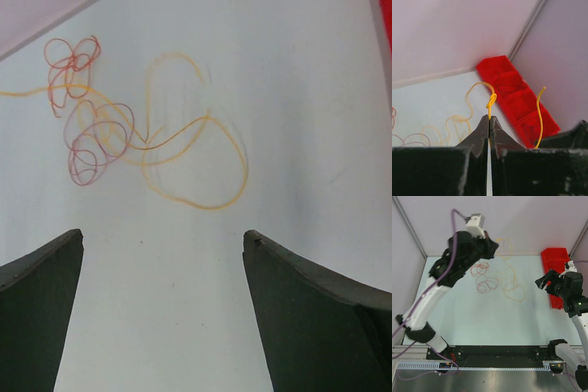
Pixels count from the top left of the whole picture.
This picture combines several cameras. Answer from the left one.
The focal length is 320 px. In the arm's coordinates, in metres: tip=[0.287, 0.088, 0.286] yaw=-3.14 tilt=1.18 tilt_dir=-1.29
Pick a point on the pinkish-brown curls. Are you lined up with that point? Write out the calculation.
Pinkish-brown curls: at (95, 143)
Where the gripper would land if it went straight down: (293, 250)
Offset right in the picture ~ -0.308 m
Offset up in the picture ~ 0.191 m
Picture right, in the arm's axes = (cos(yaw), sin(yaw)) = (cos(-3.14), sin(-3.14)) = (-1.000, -0.002)
Picture up, in the arm's axes = (-sin(yaw), cos(yaw)) = (0.002, -1.000)
Move = offset right * picture right + offset up * picture up = -0.308 * (-1.000, -0.002) + 0.191 * (0.002, -1.000) = (0.308, -0.190) m
Goal = tip + move = (0.287, 0.088) + (0.308, -0.190) = (0.595, -0.102) m
Distance to move = sqrt(0.308**2 + (-0.190)**2) = 0.362 m
Lined up (within 0.02 m)? 0.362 >= 0.02, so no
